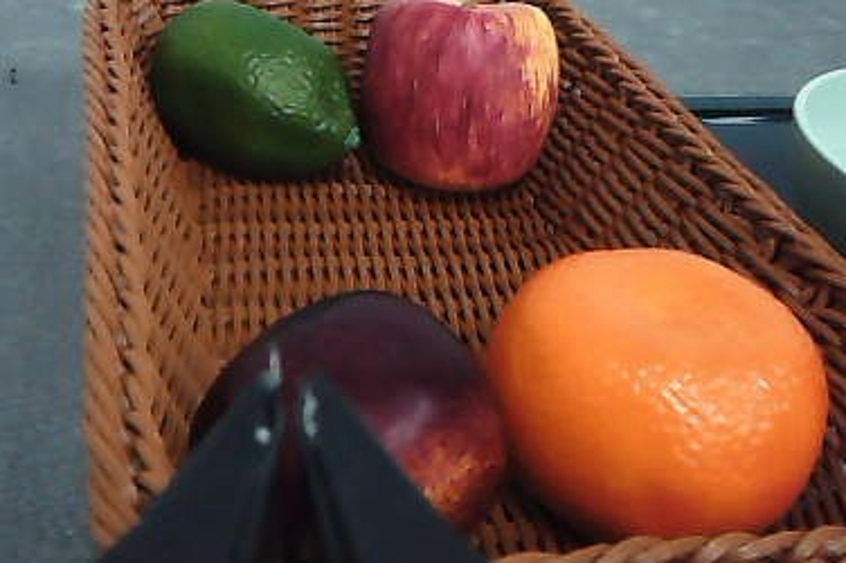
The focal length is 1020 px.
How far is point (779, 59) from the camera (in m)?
0.55
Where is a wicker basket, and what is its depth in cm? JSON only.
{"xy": [203, 253], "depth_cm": 33.8}
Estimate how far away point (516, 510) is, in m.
0.26
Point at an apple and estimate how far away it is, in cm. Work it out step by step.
Location: (462, 77)
Edge pixels: (363, 87), (556, 101)
Apparent span = √((556 - 363)² + (101 - 87)²) = 194 px
Physical span ≈ 6.7 cm
Distance = focal length × physical span / apparent span = 1020 × 6.7 / 194 = 35.2 cm
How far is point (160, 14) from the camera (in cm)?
39.7
